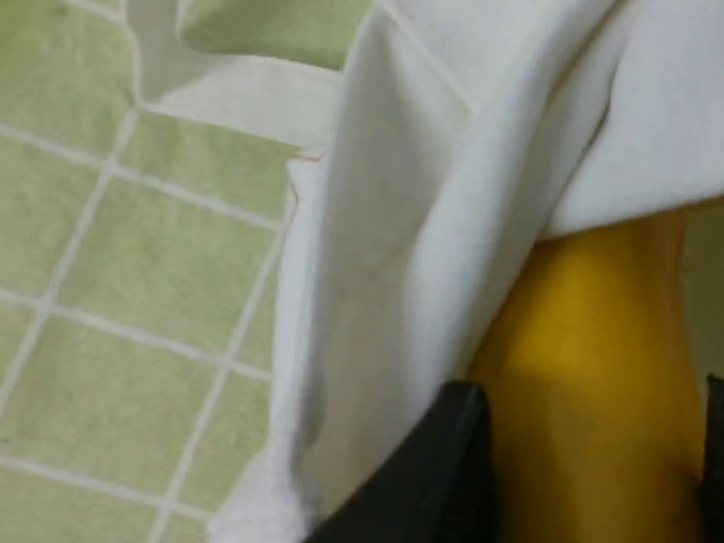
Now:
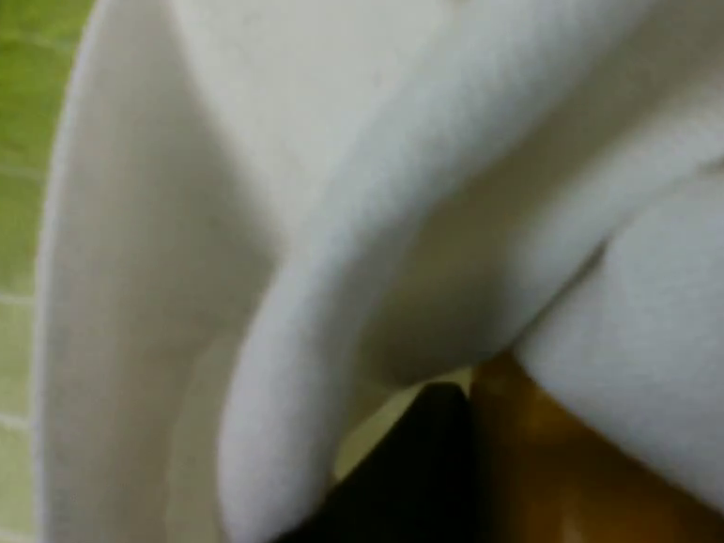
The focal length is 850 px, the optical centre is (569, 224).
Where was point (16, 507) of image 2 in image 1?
out of view
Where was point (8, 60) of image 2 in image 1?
out of view
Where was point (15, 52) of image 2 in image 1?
out of view
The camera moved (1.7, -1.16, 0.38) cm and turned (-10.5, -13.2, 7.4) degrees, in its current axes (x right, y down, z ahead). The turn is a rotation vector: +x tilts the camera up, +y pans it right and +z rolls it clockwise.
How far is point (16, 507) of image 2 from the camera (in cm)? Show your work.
Match in image 1: out of view, so can't triangulate
Estimated depth: about 27.3 cm
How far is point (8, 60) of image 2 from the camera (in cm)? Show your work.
Match in image 1: out of view, so can't triangulate
Estimated depth: about 24.5 cm
